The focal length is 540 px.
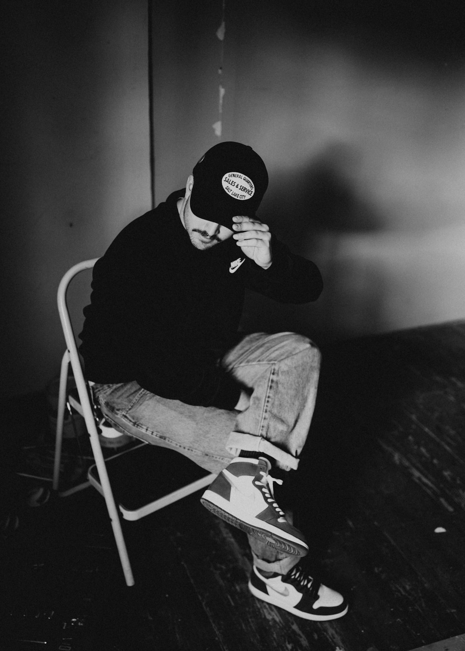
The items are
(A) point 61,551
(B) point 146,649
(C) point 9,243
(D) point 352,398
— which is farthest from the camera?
(D) point 352,398

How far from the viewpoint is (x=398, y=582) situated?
5.73ft

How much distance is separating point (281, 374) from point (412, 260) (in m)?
1.85

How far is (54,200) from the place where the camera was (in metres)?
2.17

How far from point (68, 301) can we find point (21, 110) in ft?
2.58

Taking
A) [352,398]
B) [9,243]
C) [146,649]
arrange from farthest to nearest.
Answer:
[352,398] > [9,243] > [146,649]

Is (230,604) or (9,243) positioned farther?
(9,243)

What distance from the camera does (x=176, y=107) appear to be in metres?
2.22

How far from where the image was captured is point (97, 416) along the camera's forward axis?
1.67 m

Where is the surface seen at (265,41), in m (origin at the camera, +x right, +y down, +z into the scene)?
(0.14, -1.19, 2.26)

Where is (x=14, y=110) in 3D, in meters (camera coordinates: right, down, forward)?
(-0.79, -0.78, 1.97)

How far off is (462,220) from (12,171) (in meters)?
2.39

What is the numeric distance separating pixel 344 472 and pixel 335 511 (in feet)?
0.74

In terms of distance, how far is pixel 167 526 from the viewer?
192cm

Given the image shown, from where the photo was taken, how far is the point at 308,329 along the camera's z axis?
9.83 ft

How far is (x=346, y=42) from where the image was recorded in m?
2.41

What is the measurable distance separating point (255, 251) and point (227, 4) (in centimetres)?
120

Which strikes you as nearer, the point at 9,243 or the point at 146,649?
the point at 146,649

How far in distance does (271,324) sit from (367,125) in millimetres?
1094

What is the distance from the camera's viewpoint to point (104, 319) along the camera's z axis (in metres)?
1.51

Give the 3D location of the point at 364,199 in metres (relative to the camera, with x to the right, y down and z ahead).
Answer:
(0.68, -0.65, 2.79)

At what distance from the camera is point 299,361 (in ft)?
5.11
